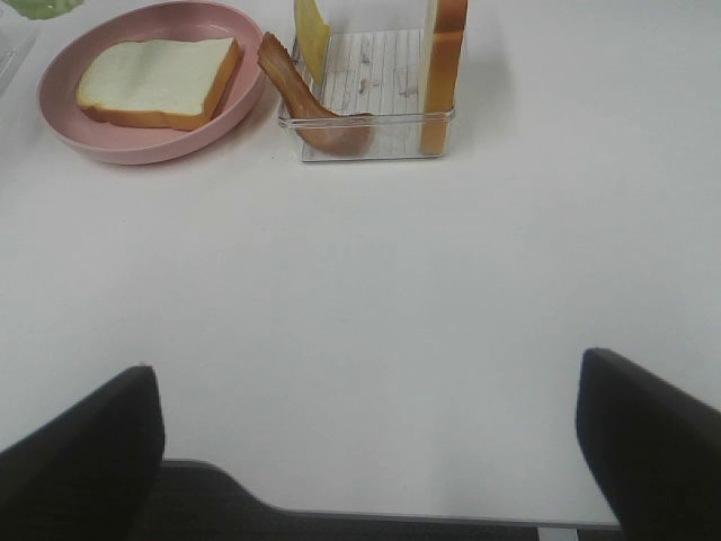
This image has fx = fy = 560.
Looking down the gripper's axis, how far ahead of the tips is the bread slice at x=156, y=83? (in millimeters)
The bread slice at x=156, y=83 is 411 millimeters ahead.

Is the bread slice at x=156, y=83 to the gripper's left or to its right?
Confirmed: left.

